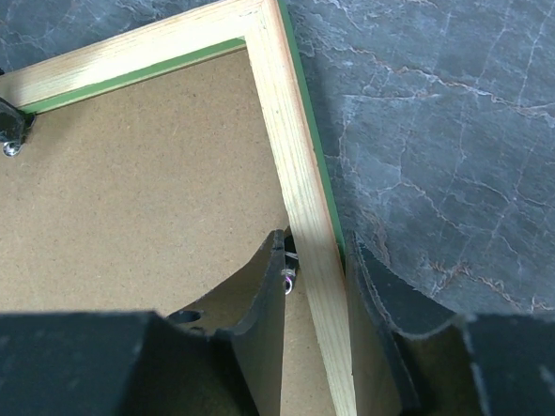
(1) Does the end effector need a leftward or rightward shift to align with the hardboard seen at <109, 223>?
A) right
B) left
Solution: B) left
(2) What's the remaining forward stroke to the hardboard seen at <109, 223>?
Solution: 0.015 m
